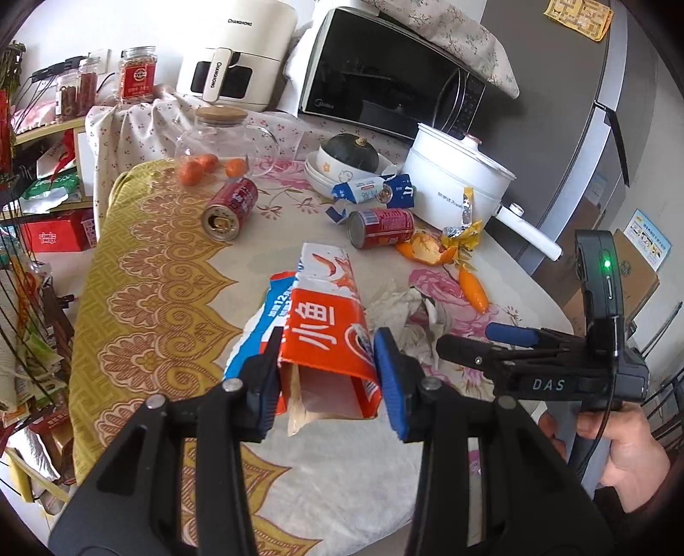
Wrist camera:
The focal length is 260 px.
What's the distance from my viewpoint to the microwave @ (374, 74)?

Roughly 0.428 metres from the viewpoint.

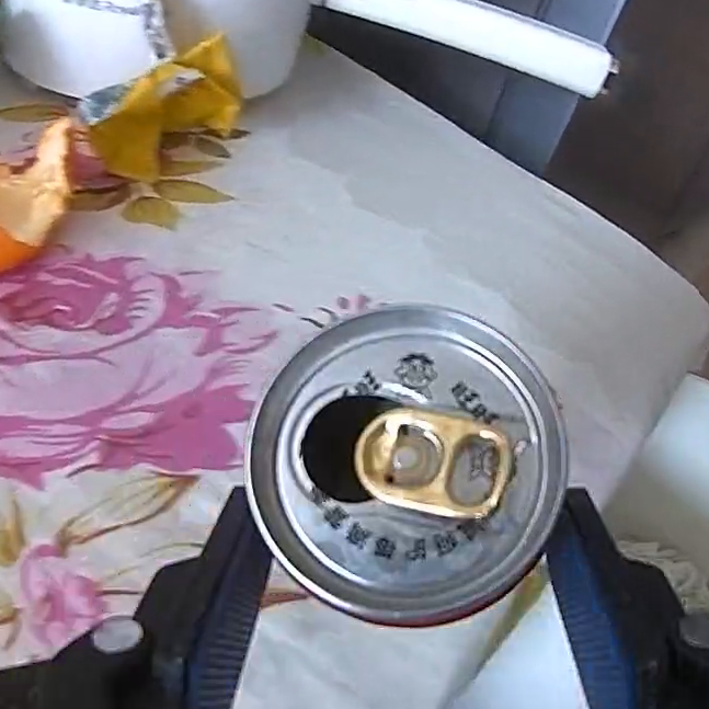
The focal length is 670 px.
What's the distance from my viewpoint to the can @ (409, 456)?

Roughly 0.098 metres from the viewpoint.

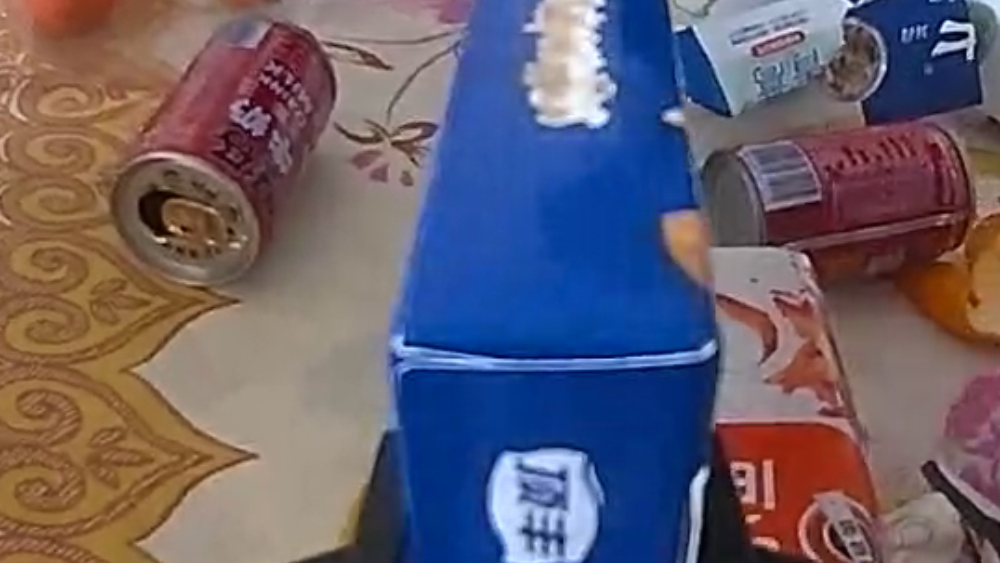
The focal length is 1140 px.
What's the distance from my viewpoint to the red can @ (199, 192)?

Roughly 0.319 metres from the viewpoint.

